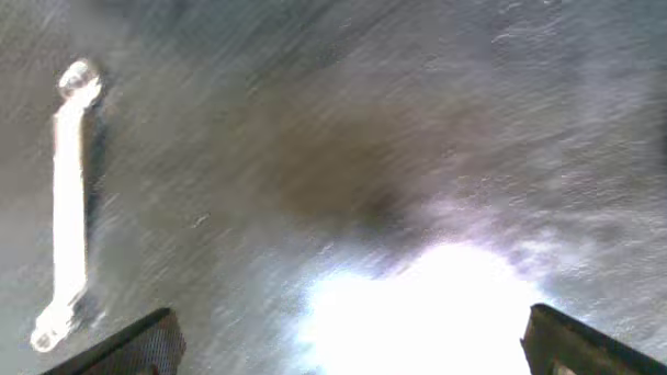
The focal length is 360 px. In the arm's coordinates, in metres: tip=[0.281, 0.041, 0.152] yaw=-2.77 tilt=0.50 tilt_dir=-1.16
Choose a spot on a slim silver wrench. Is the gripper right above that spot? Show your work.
Slim silver wrench: at (66, 203)
Going straight down, the gripper lands at: (361, 258)
Error right in the picture ≈ -0.218 m
Error up in the picture ≈ 0.033 m
Picture right, in the arm's axes = (cos(yaw), sin(yaw)) = (cos(-2.77), sin(-2.77)) = (-0.932, -0.363)
Picture up, in the arm's axes = (-sin(yaw), cos(yaw)) = (0.363, -0.932)
Move = error right × picture right + error up × picture up = -0.218 × (-0.932, -0.363) + 0.033 × (0.363, -0.932) = (0.215, 0.048) m
Goal = tip + move = (0.281, 0.041) + (0.215, 0.048) = (0.496, 0.089) m
Length of the move = √(0.215² + 0.048²) = 0.220 m
Lined up (within 0.02 m)? 0.220 ≥ 0.02, so no
